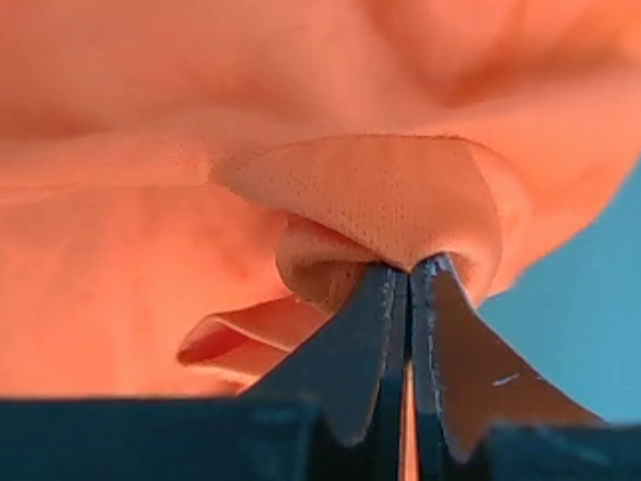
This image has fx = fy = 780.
Find an orange t-shirt. Give the pixel, then the depth in millimetres.

(256, 4), 274 mm

